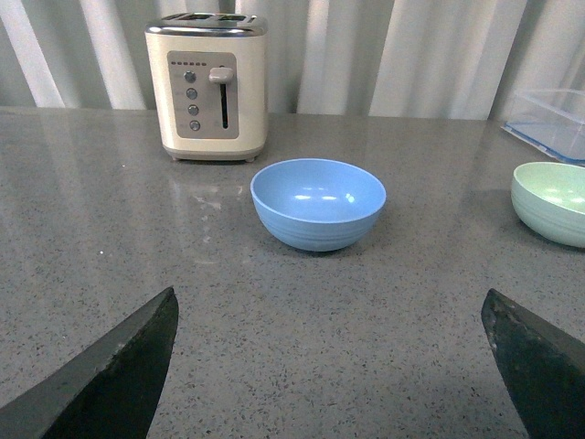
How far off is the blue bowl from whoever took this picture? Answer in a sentence. (Use null if it's out of view.)
I'd say 42.3 cm.

How far away from the viewer does point (140, 107) sit? Answer in a sentence.
Point (140, 107) sits about 75.4 cm away.

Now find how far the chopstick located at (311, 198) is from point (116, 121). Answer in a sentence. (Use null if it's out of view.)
null

quick q: point (133, 283) under 40 cm from the cam? (yes/no)
yes

